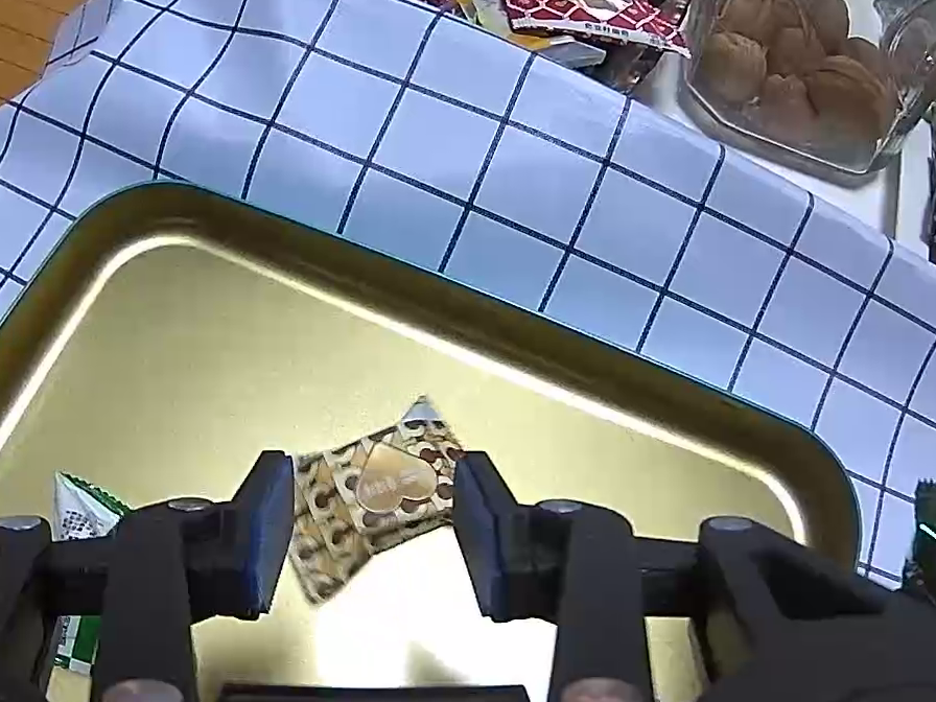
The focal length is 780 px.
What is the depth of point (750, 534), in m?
0.087
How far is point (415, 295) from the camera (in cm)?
28.6
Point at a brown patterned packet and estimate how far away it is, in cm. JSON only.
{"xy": [376, 491], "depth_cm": 24.6}
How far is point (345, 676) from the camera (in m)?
0.228
